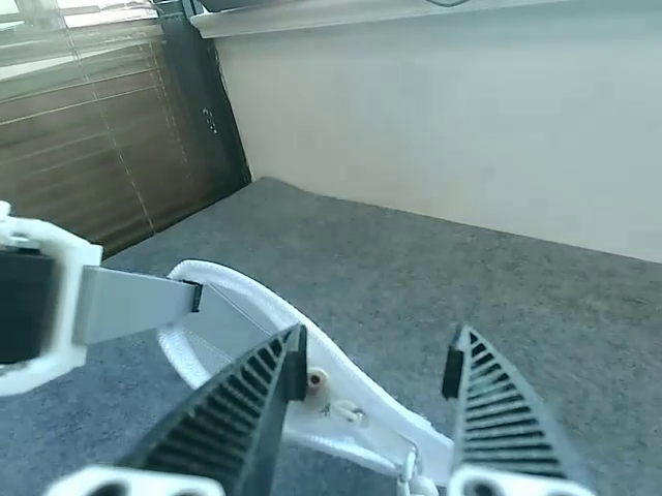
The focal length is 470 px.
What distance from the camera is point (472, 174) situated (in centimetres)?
54.6

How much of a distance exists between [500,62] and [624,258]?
22.5 cm

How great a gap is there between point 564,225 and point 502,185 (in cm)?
7.8

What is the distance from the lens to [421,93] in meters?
0.533

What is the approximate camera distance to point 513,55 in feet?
1.459

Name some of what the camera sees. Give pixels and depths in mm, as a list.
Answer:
- pale wall (465, 124): 517 mm

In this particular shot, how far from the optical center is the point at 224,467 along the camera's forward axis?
3.34 inches

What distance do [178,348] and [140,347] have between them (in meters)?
0.302

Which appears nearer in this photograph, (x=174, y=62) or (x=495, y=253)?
(x=495, y=253)

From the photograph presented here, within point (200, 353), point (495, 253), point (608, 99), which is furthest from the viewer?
point (495, 253)

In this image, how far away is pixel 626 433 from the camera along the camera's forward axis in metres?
0.306

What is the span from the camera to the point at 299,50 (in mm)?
618

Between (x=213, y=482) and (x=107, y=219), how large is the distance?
67.3 centimetres

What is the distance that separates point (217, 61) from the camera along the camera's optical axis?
0.720 meters

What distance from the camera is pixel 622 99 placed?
0.406m

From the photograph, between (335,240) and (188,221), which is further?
(188,221)

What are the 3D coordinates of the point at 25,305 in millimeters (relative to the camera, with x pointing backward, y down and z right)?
(-135, 16, -92)

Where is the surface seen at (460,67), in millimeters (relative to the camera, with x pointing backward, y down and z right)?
(-486, -188, 122)
